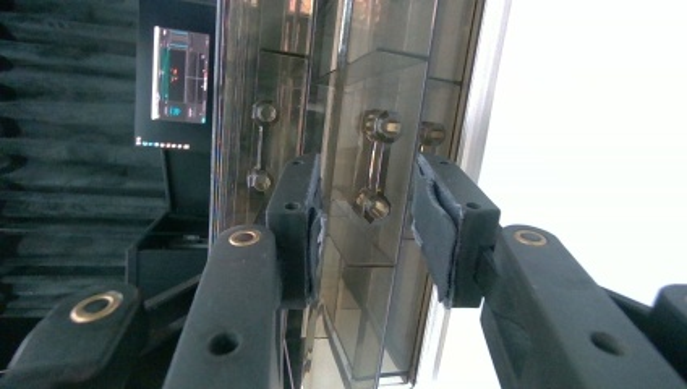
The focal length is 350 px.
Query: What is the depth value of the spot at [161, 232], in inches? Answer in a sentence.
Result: The distance from the camera to the spot at [161, 232] is 58.8 inches.
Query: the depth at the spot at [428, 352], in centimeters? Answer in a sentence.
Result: The spot at [428, 352] lies at roughly 17.3 centimeters from the camera.
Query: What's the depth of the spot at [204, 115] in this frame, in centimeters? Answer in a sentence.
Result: The camera is separated from the spot at [204, 115] by 148.9 centimeters.
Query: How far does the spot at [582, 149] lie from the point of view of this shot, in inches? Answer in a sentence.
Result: From where the picture was taken, the spot at [582, 149] is about 4.0 inches away.
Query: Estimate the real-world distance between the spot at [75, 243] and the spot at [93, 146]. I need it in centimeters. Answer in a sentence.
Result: The segment joining the spot at [75, 243] and the spot at [93, 146] has a length of 51.2 centimeters.
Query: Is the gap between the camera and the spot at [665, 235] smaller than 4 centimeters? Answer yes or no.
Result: No
